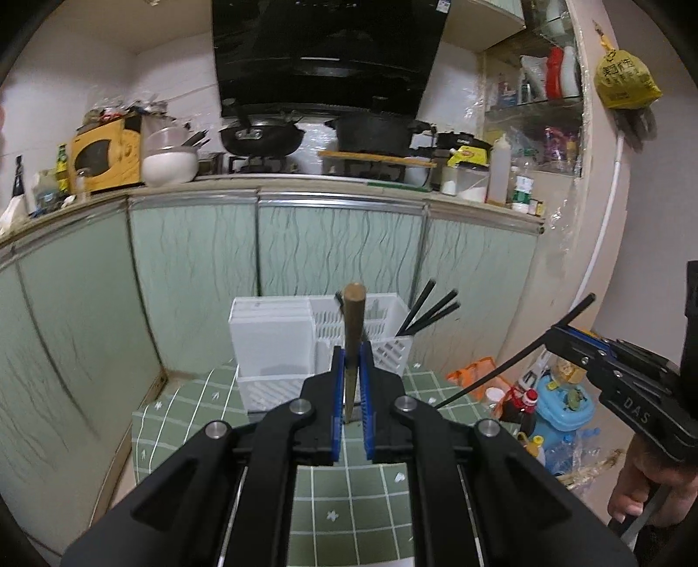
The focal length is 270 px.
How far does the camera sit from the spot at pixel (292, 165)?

From the lens, the spot at pixel (292, 165) is about 112.0 cm away.

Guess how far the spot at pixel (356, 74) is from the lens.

The z-distance from the camera to the spot at pixel (356, 74) is 82.8 cm.

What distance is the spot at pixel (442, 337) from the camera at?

Measured from the camera, the spot at pixel (442, 337) is 85.0 cm away.

